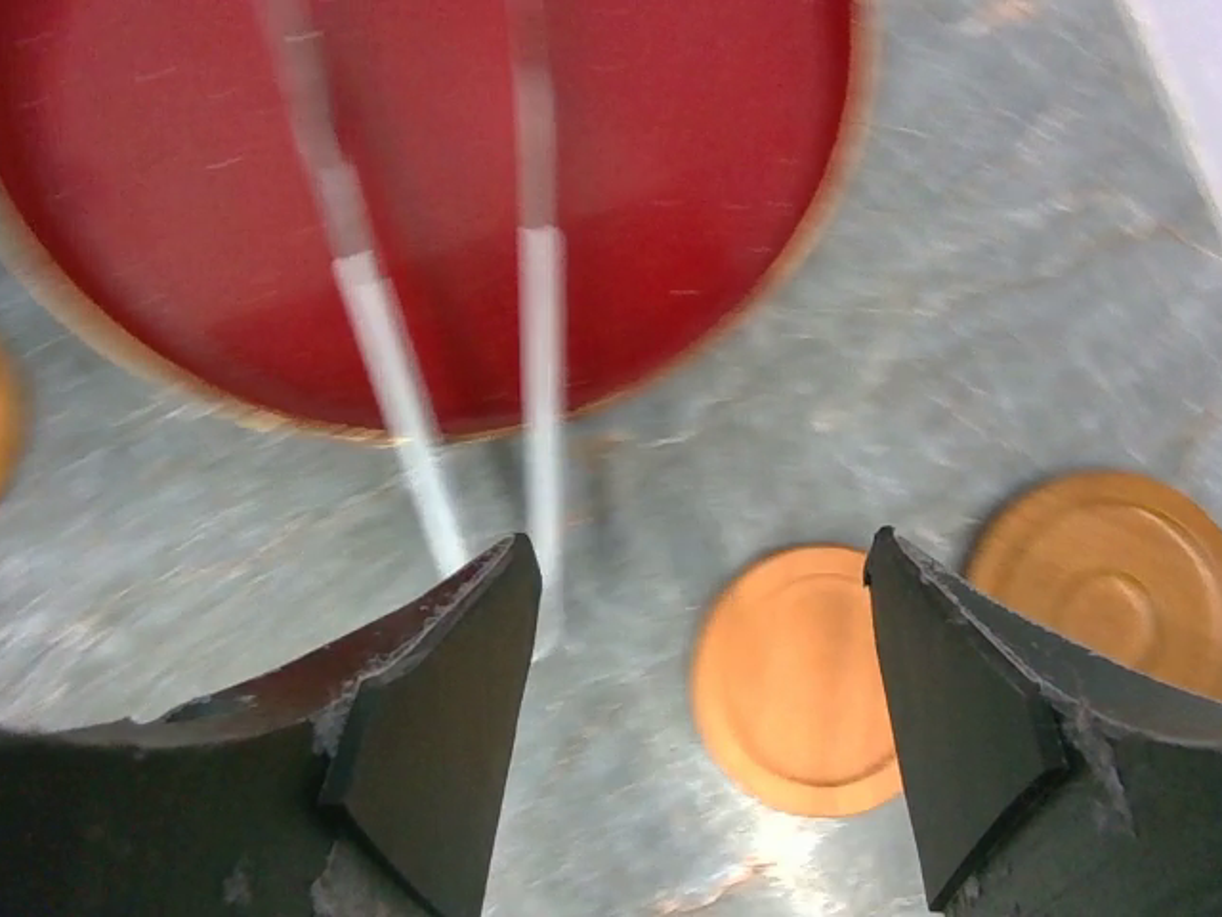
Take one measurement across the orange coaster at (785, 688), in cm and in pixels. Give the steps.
Physical size ~ 8.5 cm
Edge pixels: (766, 559), (808, 815)
Apparent size = sqrt((808 - 766)**2 + (815 - 559)**2) = 259 px
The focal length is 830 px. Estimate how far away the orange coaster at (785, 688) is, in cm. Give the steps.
Depth = focal length * physical size / apparent size = 830 * 8.5 / 259 = 27.2 cm
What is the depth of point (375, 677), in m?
0.084
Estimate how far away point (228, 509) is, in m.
0.271
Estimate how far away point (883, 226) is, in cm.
30.8
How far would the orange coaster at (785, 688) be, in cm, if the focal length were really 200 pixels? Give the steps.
Depth = focal length * physical size / apparent size = 200 * 8.5 / 259 = 6.6 cm
